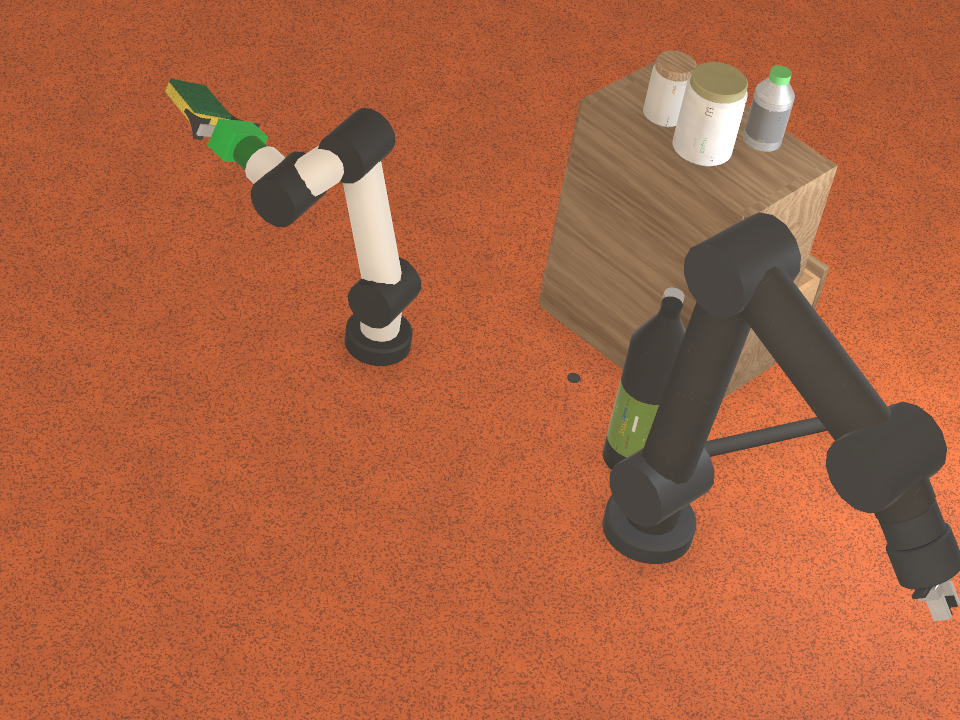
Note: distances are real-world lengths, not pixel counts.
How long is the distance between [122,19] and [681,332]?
134.6cm

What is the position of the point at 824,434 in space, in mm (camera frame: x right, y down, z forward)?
(527, 114, 3268)

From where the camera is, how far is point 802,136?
381.2cm

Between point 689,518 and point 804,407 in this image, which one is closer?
point 689,518

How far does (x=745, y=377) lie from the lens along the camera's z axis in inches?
130.33

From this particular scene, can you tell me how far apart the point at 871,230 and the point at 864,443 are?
1156 mm

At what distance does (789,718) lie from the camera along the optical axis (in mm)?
2864

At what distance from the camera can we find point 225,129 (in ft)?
10.20

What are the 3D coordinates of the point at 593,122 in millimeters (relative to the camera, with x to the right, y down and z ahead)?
(165, -346, 3116)

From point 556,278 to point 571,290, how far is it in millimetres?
33

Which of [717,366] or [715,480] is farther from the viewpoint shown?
[715,480]

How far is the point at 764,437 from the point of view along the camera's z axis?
126.53 inches

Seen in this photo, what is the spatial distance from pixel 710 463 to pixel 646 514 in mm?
117

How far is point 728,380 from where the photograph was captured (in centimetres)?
281.9

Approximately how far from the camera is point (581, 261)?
327.1cm

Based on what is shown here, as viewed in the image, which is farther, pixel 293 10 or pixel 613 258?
pixel 293 10

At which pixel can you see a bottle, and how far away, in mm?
(770,111), 3042 mm

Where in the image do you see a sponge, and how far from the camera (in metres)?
(196,100), 3.174 metres

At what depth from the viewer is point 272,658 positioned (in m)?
2.82
